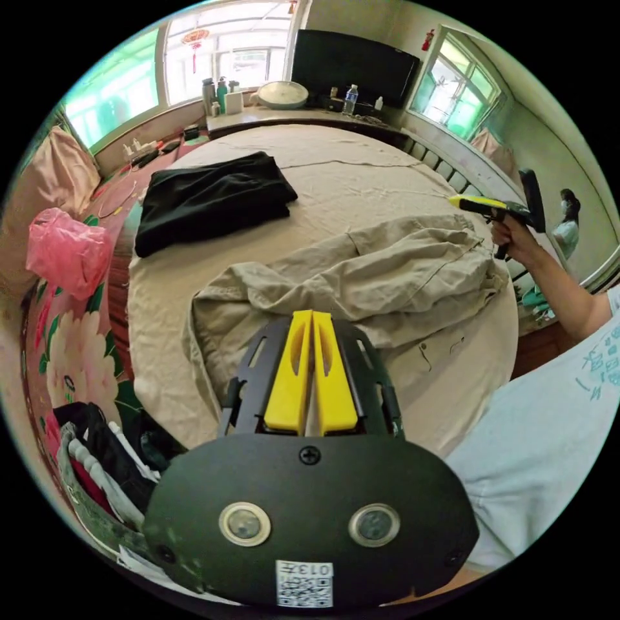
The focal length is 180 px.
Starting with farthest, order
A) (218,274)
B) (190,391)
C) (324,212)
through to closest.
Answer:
1. (324,212)
2. (218,274)
3. (190,391)

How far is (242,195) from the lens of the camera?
29.6 cm

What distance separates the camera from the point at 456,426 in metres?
0.25

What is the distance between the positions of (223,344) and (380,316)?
236 millimetres

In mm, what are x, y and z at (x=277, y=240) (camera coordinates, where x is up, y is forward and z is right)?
(147, 337, -70)

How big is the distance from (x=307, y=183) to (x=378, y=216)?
8.61 inches

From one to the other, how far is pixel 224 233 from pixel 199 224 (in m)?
0.05

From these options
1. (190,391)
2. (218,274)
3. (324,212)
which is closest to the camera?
(190,391)

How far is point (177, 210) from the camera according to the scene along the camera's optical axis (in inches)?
10.86

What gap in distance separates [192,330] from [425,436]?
1.375 feet

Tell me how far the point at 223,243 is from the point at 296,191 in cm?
24.5

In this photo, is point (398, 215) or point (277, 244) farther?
point (398, 215)

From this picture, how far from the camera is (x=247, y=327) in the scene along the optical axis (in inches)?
9.55

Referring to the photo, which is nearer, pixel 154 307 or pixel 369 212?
pixel 154 307

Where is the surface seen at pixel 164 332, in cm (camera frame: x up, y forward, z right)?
(-3.0, 24.4, -25.1)

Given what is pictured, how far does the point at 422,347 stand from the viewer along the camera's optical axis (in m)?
0.27

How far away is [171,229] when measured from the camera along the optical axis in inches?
10.51

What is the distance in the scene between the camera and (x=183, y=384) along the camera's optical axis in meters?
0.22

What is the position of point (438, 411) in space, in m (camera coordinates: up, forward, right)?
(-0.179, 0.260, 0.234)

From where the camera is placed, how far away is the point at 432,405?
263 millimetres

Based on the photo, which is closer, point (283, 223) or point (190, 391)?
point (190, 391)

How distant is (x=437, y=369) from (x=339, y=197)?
46.9cm

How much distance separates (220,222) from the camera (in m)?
0.30
